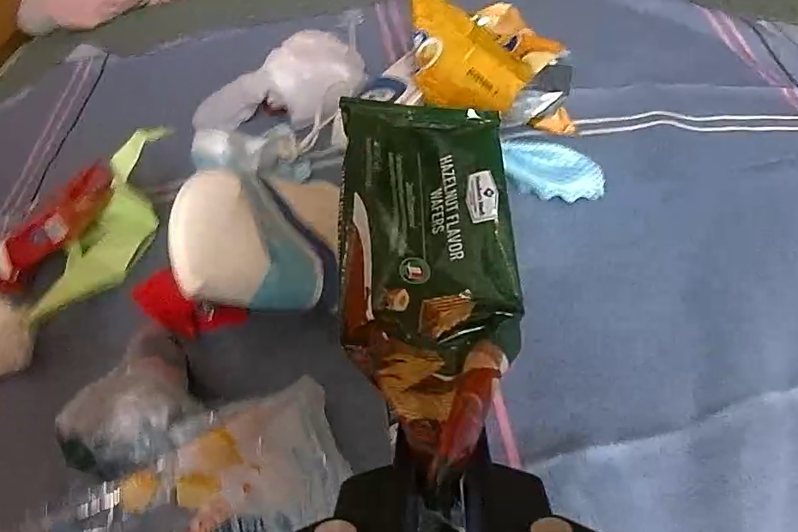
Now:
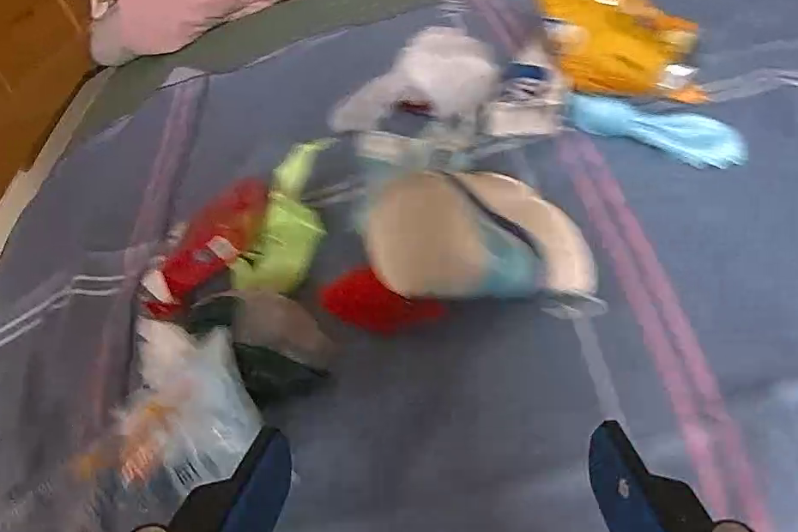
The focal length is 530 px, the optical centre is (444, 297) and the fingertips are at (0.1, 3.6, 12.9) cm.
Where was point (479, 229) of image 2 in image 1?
[271, 237]
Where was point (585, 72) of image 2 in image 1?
[438, 88]
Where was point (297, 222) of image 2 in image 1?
[129, 212]
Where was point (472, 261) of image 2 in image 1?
[249, 267]
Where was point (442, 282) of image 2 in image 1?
[216, 285]
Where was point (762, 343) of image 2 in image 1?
[583, 395]
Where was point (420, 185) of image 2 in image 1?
[216, 184]
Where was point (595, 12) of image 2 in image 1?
[461, 27]
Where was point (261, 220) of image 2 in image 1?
[101, 206]
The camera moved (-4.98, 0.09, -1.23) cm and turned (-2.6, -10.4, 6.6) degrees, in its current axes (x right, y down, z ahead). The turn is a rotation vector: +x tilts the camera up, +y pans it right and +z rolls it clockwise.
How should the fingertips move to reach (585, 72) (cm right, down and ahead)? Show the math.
In image 1: (438, 88)
Lens distortion: too large to triangulate
Depth by eye ≈ 27.7 cm
Right of the camera ≈ 8.1 cm
Down from the camera ≈ -12.9 cm
From the fingertips = (right, down, depth) − fingertips = (8.1, -12.9, 27.7) − (0.1, 3.6, 12.9) = (8.0, -16.5, 14.8) cm
Is that point where the fingertips would close? no
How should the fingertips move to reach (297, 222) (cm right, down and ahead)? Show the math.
In image 1: (129, 212)
Lens distortion: too large to triangulate
Depth by eye ≈ 31.1 cm
Right of the camera ≈ -9.0 cm
Down from the camera ≈ -4.5 cm
From the fingertips = (right, down, depth) − fingertips = (-9.0, -4.5, 31.1) − (0.1, 3.6, 12.9) = (-9.1, -8.1, 18.2) cm
Is that point where the fingertips would close? no
